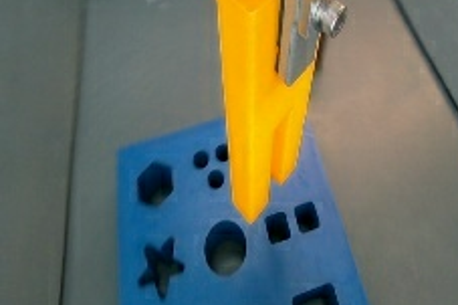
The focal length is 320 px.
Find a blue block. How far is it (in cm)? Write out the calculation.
Position in the image: (196, 277)
Endpoints: (120, 242), (346, 242)
Span in pixels = 346 − 120 = 226 px
True span ≈ 23.1 cm
Depth = focal length × true span / span in pixels = 320 × 23.1 / 226 = 32.7 cm
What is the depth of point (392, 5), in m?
0.55
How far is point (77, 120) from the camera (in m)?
0.45
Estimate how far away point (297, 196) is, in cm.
34.4
